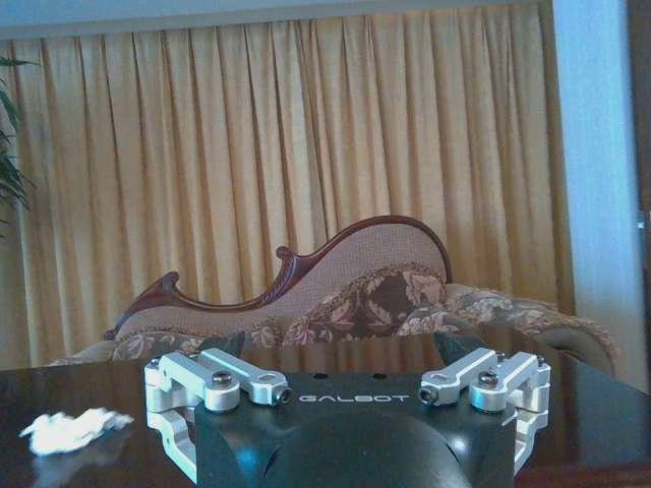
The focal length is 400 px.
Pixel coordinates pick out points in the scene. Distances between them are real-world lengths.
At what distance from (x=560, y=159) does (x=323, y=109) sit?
1.528 metres

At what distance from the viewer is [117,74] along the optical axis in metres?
2.413

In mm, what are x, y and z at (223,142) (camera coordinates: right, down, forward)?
(-599, -638, 2437)

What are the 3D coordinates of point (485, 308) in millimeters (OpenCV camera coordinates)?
(575, 217, 1382)

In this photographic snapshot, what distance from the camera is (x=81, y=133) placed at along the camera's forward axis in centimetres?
241.7

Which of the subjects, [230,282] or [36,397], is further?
[230,282]

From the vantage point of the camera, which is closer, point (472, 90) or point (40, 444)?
point (40, 444)

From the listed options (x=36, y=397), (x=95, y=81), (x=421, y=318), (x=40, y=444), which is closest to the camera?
(x=40, y=444)

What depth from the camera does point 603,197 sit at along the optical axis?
183.9cm

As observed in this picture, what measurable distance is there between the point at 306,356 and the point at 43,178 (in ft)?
8.114

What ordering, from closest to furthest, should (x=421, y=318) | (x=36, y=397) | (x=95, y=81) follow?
(x=36, y=397)
(x=421, y=318)
(x=95, y=81)

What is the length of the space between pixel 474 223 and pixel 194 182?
5.810 feet

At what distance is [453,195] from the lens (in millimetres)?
2511

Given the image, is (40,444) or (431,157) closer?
(40,444)

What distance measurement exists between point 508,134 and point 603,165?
2.595 feet

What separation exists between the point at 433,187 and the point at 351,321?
122.1cm

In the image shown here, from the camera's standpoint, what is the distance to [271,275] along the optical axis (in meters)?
2.472

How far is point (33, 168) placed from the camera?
2405mm

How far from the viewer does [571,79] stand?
2.003 meters

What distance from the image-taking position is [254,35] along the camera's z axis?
2437 millimetres

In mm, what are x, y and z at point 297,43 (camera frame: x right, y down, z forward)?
(-143, -1250, 2425)

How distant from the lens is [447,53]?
98.05 inches

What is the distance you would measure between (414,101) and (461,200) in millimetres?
697
